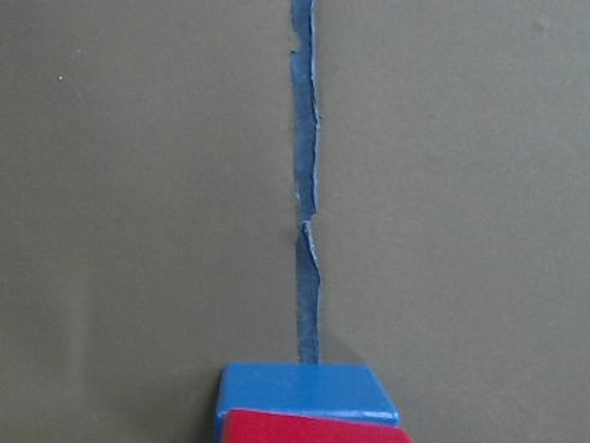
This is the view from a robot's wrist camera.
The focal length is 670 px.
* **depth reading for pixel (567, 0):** 9.0 in.
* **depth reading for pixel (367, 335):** 9.1 in.
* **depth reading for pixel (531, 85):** 9.1 in.
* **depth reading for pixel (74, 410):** 8.9 in.
